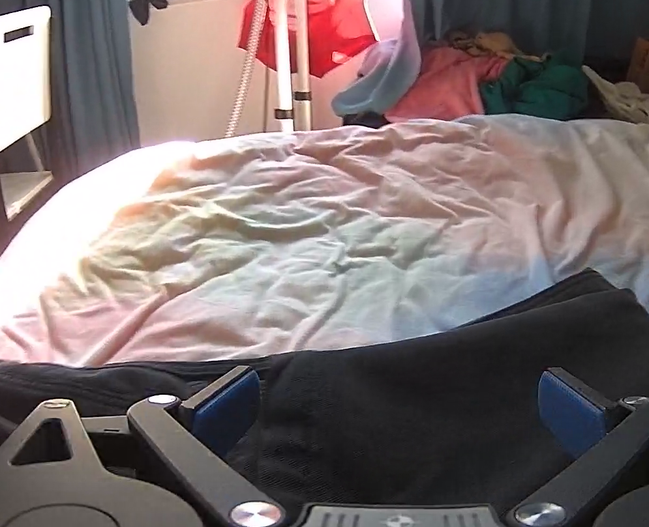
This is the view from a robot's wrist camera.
Given 300 cm, is the red garment at (331, 25) nearer the camera than that?

yes

What's the distance from my viewpoint to the pastel duvet at (331, 227)?

51.7 cm

Is pixel (56, 419) or is the black garment at (461, 344) the farther one from the camera?

the black garment at (461, 344)

What depth would a depth sensor at the camera report for the chair at (14, 77)?

103.1 cm

Pixel (136, 68) or pixel (224, 324), farther from camera?

pixel (136, 68)

How far away from the viewer does pixel (213, 189) sit?

56.4 cm

How far into the scene is pixel (267, 86), counting from the camera?

135.0 cm

